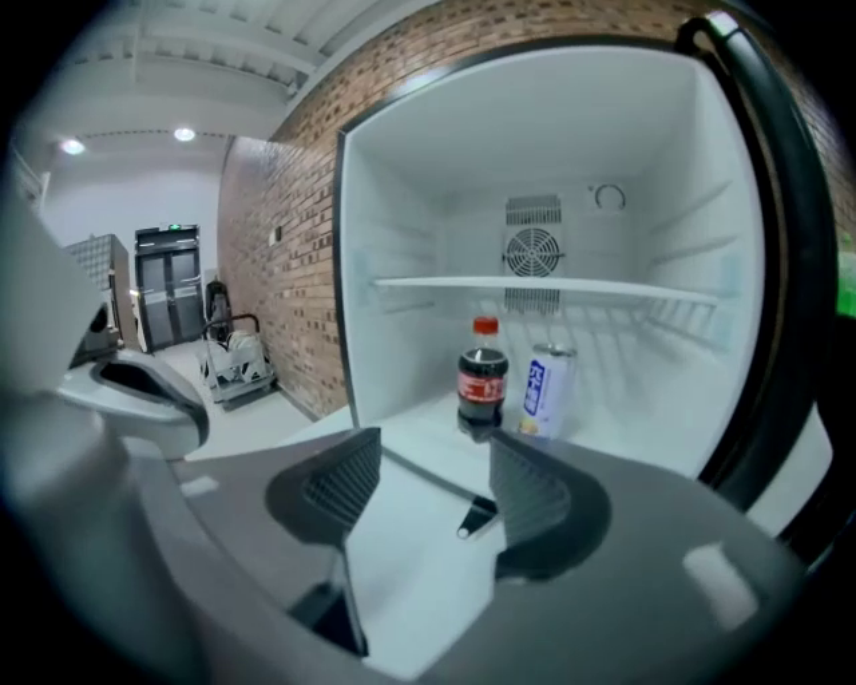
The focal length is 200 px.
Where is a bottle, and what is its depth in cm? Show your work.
Location: (483, 367)
Edge pixels: (457, 376), (504, 380)
Size in the image = sqrt((504 - 457)^2 + (380 - 376)^2) = 47 px
Physical size: about 5.3 cm
Distance = focal length * physical size / size in the image = 200 * 5.3 / 47 = 22.6 cm
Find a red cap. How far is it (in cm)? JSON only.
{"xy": [486, 324], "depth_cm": 21.8}
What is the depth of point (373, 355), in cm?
27.5
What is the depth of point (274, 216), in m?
1.154
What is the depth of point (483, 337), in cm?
22.2
